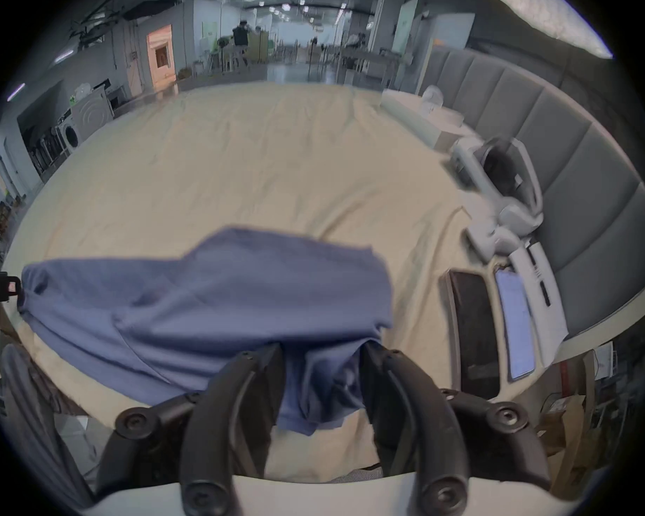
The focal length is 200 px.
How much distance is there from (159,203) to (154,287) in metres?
0.124

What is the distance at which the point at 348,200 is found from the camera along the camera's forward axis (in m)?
0.258

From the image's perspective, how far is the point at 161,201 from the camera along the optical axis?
219 mm

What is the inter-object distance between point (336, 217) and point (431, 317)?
0.519ft

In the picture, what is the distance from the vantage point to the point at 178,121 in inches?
14.53

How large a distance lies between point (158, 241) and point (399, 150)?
459 mm

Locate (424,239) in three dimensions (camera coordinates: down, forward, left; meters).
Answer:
(-0.025, 0.242, -0.134)

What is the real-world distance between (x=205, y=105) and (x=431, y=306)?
0.767m

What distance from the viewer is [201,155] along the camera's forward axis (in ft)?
0.922

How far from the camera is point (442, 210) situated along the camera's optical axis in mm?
283

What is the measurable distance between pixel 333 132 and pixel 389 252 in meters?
0.302

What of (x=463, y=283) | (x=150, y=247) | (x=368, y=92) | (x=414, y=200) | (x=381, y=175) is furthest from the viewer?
(x=368, y=92)

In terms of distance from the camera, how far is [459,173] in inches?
13.84

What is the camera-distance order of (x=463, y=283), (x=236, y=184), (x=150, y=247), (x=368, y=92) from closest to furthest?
(x=150, y=247) → (x=463, y=283) → (x=236, y=184) → (x=368, y=92)

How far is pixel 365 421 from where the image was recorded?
127mm

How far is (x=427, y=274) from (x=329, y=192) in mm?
165

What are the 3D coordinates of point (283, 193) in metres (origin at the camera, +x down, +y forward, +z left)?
(-0.085, 0.251, 0.051)

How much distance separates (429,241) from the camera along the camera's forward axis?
240 millimetres

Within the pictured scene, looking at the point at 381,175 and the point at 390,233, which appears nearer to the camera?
the point at 390,233

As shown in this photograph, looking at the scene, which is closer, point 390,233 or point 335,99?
point 390,233

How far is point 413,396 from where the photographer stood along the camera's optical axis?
0.068 meters

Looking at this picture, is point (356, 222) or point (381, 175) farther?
point (381, 175)

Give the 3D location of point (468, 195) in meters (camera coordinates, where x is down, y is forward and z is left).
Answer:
(-0.127, 0.321, -0.294)
